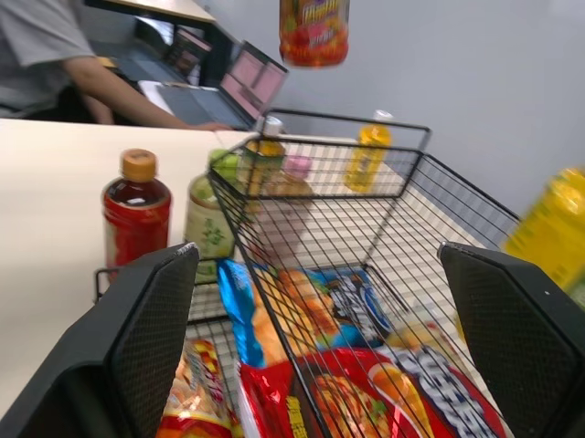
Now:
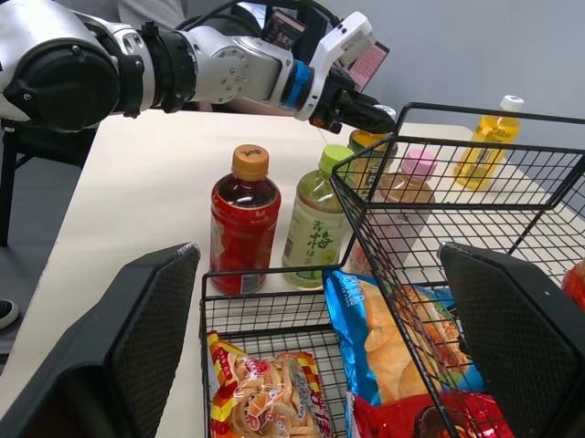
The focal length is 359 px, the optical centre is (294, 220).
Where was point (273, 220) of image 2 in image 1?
[165, 218]
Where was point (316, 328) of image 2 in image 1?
[215, 319]
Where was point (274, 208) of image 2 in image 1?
[164, 207]
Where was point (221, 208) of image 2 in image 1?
[112, 209]
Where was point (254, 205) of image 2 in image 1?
[144, 205]
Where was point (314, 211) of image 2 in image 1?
[205, 209]
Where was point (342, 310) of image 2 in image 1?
[233, 295]
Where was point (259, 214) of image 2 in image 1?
[149, 213]
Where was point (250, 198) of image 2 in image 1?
[142, 199]
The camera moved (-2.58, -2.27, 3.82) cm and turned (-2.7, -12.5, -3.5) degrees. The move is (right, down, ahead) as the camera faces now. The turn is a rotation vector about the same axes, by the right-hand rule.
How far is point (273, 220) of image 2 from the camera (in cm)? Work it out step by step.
Same point in image 1: (165, 218)
Lens distortion: small
Corrected for the turn = (165, 218) rotated by (2.7, 12.5, 3.5) degrees = (249, 196)
Disparity in x = 249 - 273 = -24 px
Pixels from centre = 249 - 294 = -45 px
Depth = (focal length * move right - pixels from centre * move ahead) / disparity = (359 * (-2.58) - (-45) * 3.82) / (-24) = (-926.22 - (-171.9)) / (-24) = -754.32 / (-24) = 31.4 cm
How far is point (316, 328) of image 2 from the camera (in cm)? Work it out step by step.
Same point in image 1: (215, 319)
Lens distortion: small
Corrected for the turn = (215, 319) rotated by (2.7, 12.5, 3.5) degrees = (290, 296)
Disparity in y = 296 - 328 = -32 px
Pixels from centre = 296 - 220 = 76 px
Depth = (focal length * move down - pixels from centre * move ahead) / disparity = (359 * (-2.27) - 76 * 3.82) / (-32) = (-814.93 - 290.32) / (-32) = -1105.25 / (-32) = 34.5 cm
